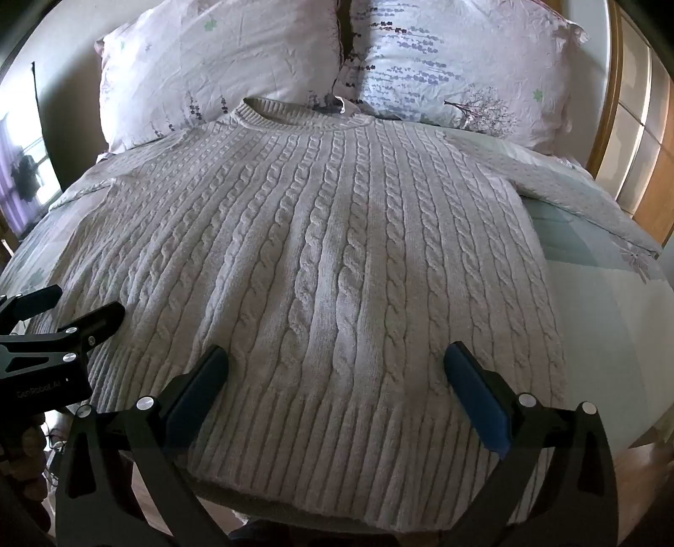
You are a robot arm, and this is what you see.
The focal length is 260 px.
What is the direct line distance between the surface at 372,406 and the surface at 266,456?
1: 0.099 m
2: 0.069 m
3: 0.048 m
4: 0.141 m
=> 3
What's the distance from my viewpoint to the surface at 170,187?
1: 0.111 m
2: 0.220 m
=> 2
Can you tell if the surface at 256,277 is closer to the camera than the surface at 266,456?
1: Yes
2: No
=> 2
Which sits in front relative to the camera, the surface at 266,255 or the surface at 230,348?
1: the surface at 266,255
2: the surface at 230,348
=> 2
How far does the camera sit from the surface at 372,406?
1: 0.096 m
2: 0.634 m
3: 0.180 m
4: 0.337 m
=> 1
